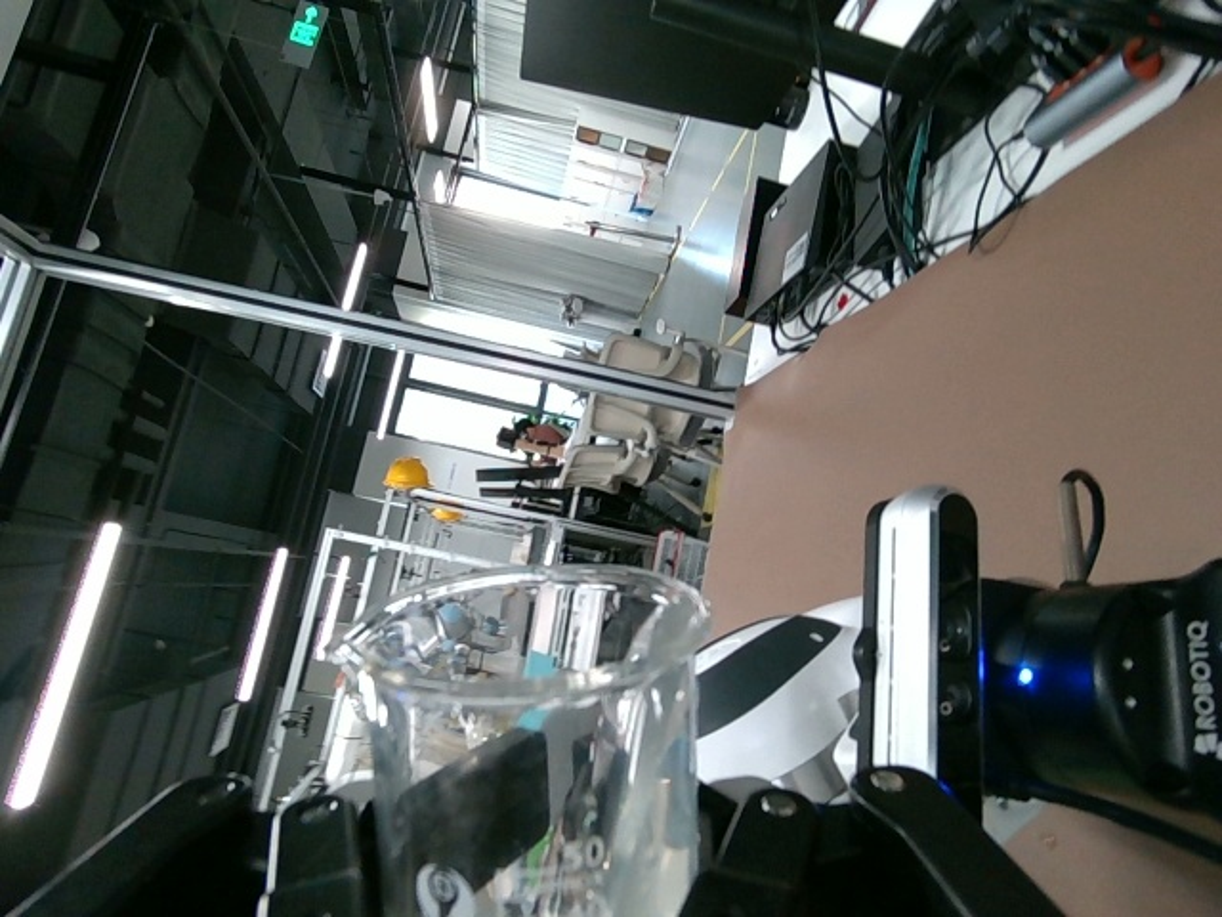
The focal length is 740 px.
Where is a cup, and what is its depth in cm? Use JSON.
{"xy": [524, 692], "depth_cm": 9.5}
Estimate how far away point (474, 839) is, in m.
0.095
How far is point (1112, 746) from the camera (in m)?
0.171
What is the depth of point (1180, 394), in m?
0.413
